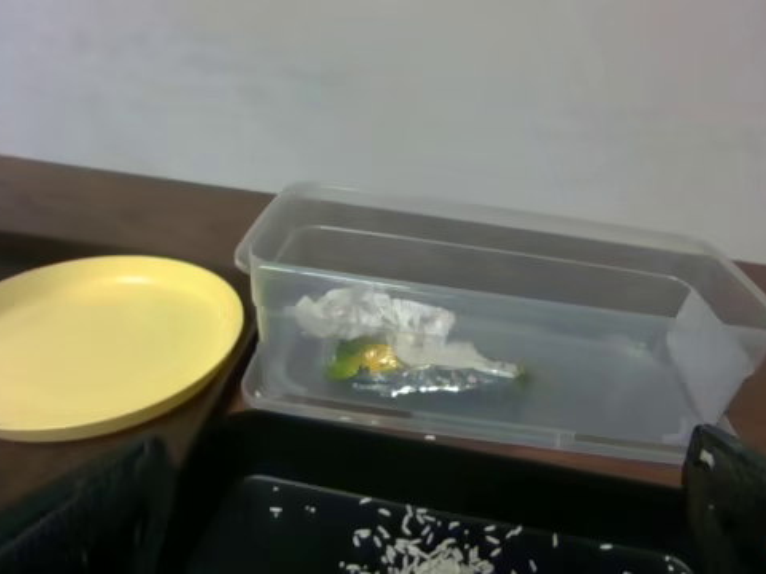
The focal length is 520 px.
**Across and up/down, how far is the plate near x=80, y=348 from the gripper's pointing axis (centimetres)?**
Left 22.8 cm; down 11.0 cm.

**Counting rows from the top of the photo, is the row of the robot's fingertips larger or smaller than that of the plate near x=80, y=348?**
Larger.

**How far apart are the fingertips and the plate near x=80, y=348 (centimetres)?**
Roughly 33.7 cm.

